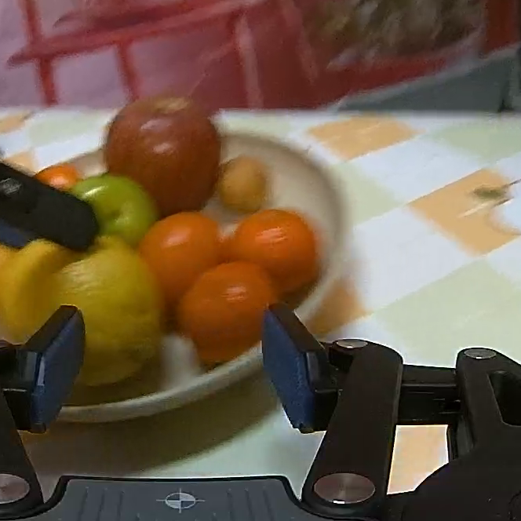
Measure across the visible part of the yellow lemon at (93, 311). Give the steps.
Real size ≈ 5.6 cm
Edge pixels: (3, 317), (163, 307)
Apparent size = √((163 - 3)² + (317 - 307)²) = 160 px
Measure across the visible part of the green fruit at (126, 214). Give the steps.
Real size ≈ 3.4 cm
Edge pixels: (96, 175), (143, 236)
Apparent size = √((143 - 96)² + (236 - 175)²) = 77 px
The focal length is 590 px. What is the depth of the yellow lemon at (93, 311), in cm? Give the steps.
Depth = focal length × real size / apparent size = 590 × 5.6 / 160 = 20.6 cm
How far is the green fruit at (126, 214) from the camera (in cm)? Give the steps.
Depth = focal length × real size / apparent size = 590 × 3.4 / 77 = 26.1 cm
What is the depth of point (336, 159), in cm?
32.2
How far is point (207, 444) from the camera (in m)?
0.18
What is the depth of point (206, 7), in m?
0.88
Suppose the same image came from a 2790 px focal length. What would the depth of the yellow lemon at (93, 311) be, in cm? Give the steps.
Depth = focal length × real size / apparent size = 2790 × 5.6 / 160 = 97.6 cm
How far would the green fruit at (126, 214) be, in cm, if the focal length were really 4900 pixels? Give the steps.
Depth = focal length × real size / apparent size = 4900 × 3.4 / 77 = 216.4 cm
